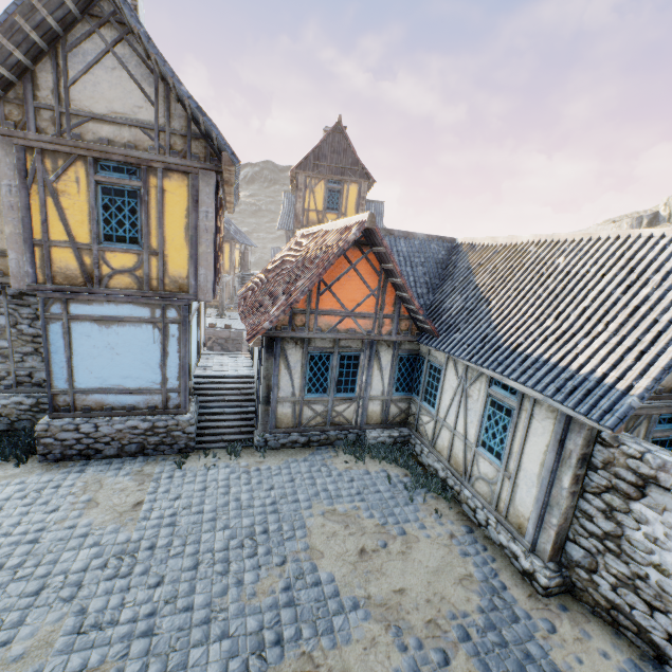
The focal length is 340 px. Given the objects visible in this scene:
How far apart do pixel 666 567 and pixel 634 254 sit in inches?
202

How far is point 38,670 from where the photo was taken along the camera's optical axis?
4.19 metres

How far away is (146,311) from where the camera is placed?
26.4 ft

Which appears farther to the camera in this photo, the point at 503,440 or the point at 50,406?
the point at 50,406

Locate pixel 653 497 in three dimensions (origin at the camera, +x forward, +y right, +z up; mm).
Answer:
(4979, 4667, -2380)

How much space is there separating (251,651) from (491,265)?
9.65m

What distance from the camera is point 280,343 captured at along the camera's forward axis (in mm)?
8927

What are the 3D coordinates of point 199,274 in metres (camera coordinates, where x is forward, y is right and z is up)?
(8.24, -3.32, 1.49)

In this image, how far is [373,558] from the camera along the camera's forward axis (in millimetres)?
6291

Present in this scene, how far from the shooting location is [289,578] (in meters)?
5.73

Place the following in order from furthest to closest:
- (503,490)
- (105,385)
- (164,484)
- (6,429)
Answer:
(6,429) > (105,385) > (164,484) > (503,490)

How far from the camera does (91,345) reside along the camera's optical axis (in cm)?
787

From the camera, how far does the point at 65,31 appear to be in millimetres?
6459

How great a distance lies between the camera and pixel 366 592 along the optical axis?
5631 millimetres

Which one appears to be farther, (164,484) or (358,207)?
(358,207)

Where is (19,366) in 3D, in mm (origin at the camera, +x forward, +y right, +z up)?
(8886, -8312, -807)

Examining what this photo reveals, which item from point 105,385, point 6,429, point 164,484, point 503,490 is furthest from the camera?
point 6,429

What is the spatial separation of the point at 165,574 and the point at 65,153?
828 cm

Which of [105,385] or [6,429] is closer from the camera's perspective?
[105,385]

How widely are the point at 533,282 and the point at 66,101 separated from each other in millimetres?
10488

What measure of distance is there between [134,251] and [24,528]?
575cm

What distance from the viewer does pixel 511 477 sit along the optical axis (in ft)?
22.1

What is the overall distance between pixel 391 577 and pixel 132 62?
11.1 metres
